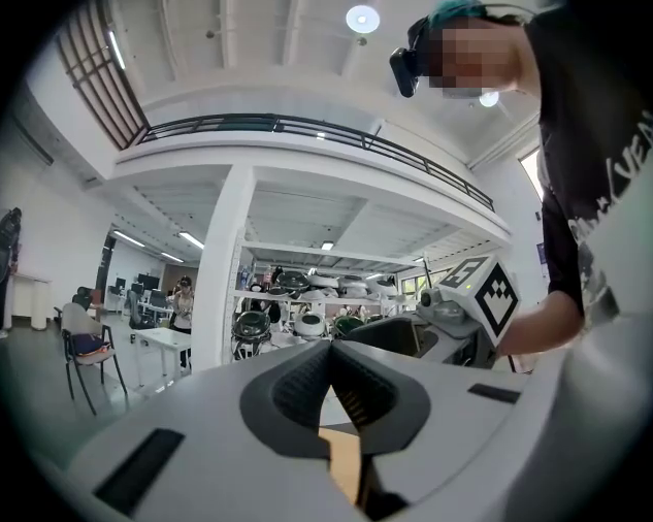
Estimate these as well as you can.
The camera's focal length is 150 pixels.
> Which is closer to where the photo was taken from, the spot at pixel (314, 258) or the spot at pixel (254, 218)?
the spot at pixel (314, 258)
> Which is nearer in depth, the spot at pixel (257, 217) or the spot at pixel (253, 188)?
the spot at pixel (253, 188)
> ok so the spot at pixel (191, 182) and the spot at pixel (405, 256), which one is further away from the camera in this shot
the spot at pixel (405, 256)
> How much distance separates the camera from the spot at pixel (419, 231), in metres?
2.95 m
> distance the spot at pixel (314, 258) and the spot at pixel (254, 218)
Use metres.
1.77 m
